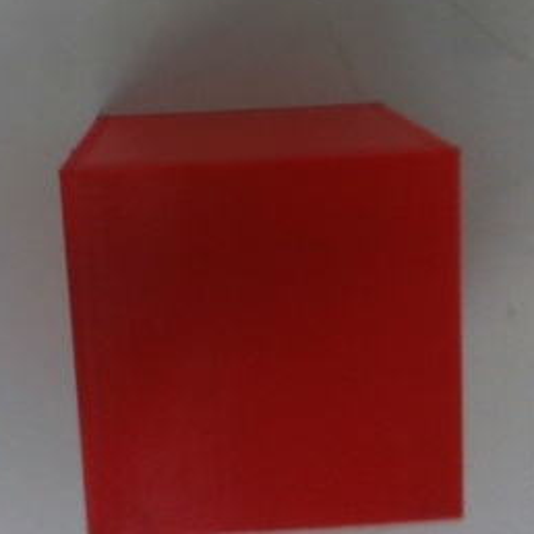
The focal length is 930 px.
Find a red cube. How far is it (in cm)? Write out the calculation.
Pixel: (265, 232)
Endpoints: (74, 328), (458, 310)
Size in the image = sqrt((458 - 74)**2 + (328 - 310)**2) = 384 px
Actual size ~ 5.1 cm
Depth = focal length * actual size / size in the image = 930 * 5.1 / 384 = 12.4 cm
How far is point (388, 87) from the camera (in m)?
0.162
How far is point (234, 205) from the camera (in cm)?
11.5
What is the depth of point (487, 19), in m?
0.162
